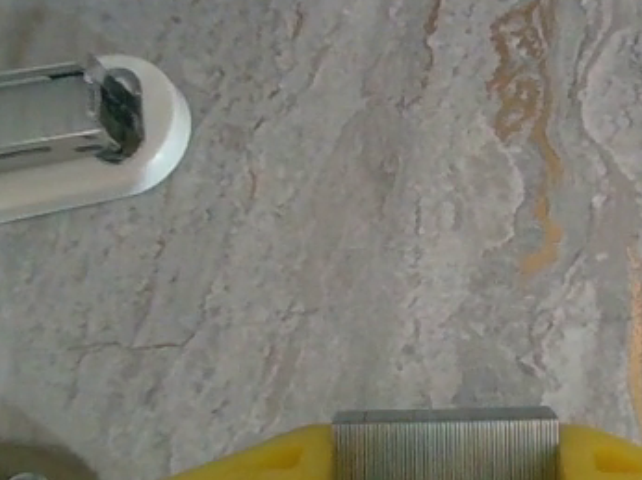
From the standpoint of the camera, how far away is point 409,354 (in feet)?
0.426

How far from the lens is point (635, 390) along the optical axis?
0.120 meters

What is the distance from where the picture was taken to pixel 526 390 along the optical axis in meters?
0.124

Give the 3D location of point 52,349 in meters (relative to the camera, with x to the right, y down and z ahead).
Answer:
(-0.049, 0.020, 0.144)

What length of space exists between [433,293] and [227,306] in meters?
0.038

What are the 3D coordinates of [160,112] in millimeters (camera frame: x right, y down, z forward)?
(-30, -24, 141)

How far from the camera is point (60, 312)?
14.6 centimetres

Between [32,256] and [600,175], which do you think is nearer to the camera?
[600,175]

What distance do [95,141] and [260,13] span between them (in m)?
0.043

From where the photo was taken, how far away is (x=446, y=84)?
140 millimetres

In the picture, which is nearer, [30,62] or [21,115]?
[21,115]

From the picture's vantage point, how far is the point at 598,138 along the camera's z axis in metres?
0.131

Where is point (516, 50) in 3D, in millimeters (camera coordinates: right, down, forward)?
(38, -37, 138)

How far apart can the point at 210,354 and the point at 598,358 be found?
69 millimetres

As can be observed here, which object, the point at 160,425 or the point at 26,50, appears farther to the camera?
the point at 26,50

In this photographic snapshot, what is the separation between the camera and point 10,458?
0.136 meters

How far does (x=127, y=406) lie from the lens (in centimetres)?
13.9

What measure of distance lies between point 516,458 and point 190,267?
0.079 meters

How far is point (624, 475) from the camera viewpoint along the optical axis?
73 mm

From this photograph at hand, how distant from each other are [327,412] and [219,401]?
0.064 feet

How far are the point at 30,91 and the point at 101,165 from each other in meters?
0.018
